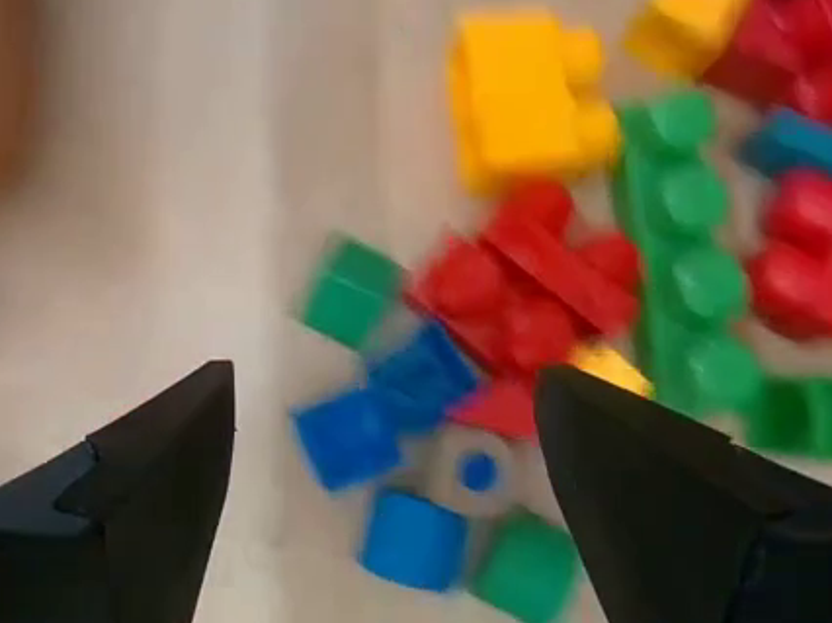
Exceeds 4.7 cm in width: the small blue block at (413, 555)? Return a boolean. false
